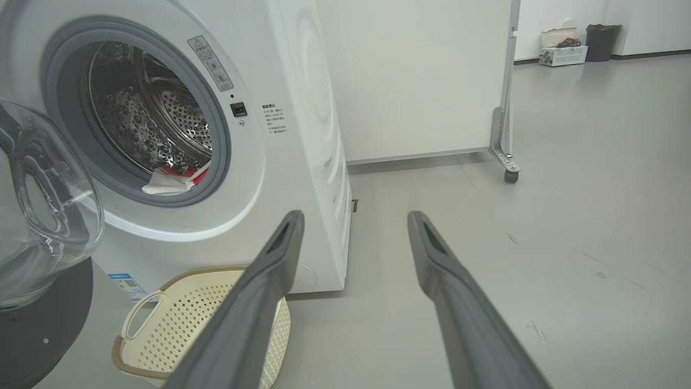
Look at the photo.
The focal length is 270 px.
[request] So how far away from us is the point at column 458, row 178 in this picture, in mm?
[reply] about 1069 millimeters
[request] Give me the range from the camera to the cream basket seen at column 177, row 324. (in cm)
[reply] about 59.5 centimeters
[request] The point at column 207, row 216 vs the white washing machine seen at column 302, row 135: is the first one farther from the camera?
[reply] yes
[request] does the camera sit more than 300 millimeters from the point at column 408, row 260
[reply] yes
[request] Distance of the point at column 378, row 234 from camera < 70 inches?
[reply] yes
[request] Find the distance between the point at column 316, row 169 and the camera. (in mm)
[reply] about 501 millimeters
